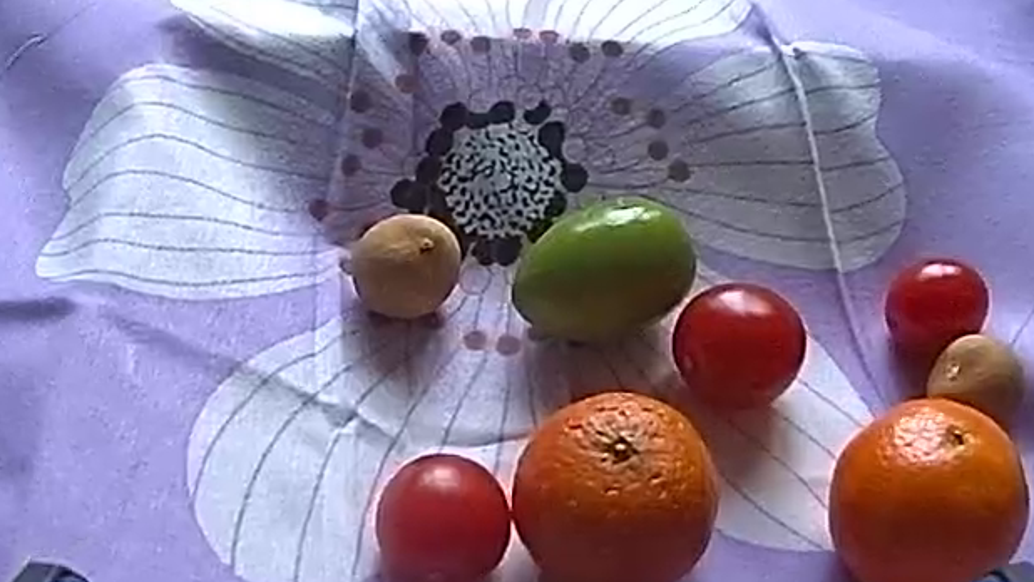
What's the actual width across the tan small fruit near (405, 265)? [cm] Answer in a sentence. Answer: In reality, the tan small fruit near (405, 265) is 2.7 centimeters wide.
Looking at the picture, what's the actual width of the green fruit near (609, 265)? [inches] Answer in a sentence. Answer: A gripper closing on the green fruit near (609, 265) needs an opening of about 1.3 inches.
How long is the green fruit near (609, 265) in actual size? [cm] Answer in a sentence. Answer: The longest measurement of the green fruit near (609, 265) is around 4.5 centimeters.
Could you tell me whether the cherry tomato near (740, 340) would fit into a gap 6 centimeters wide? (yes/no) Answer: yes
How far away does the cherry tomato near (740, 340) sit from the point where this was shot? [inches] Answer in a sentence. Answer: Along the camera's viewing axis, the cherry tomato near (740, 340) is 9.3 inches out.
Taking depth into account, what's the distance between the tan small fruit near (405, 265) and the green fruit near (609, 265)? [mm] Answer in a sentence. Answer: Taking depth into account, the tan small fruit near (405, 265) and the green fruit near (609, 265) are 49 millimeters apart.
